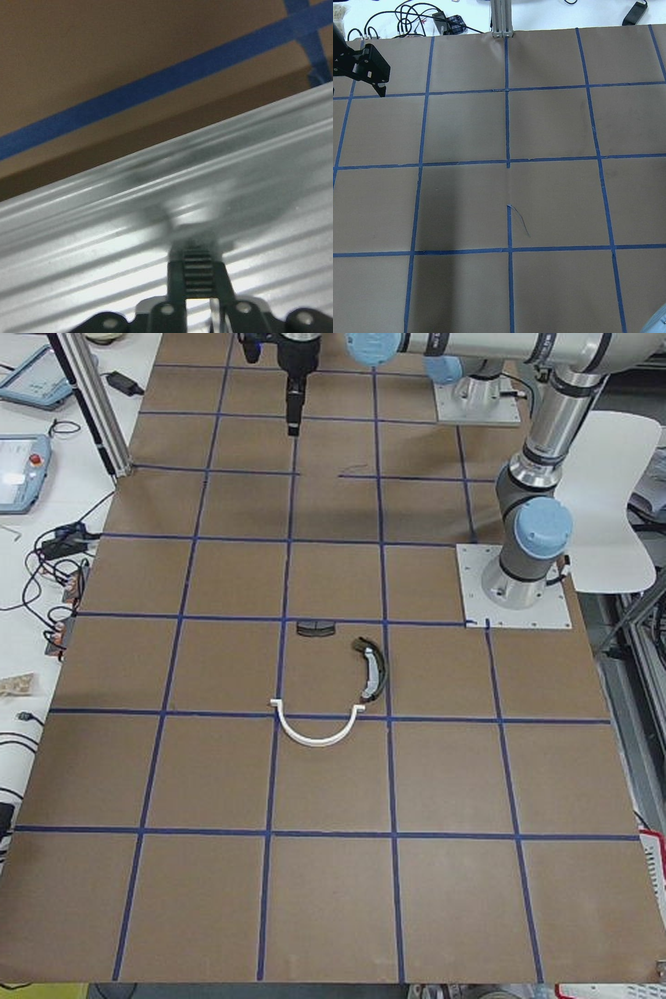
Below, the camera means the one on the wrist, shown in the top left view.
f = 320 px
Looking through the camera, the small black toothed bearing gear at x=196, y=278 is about 6 inches away.
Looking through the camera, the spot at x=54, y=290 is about 6 inches away.
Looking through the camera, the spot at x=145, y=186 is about 6 inches away.
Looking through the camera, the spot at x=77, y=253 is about 6 inches away.
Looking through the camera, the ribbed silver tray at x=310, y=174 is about 6 inches away.
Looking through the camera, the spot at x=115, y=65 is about 6 inches away.
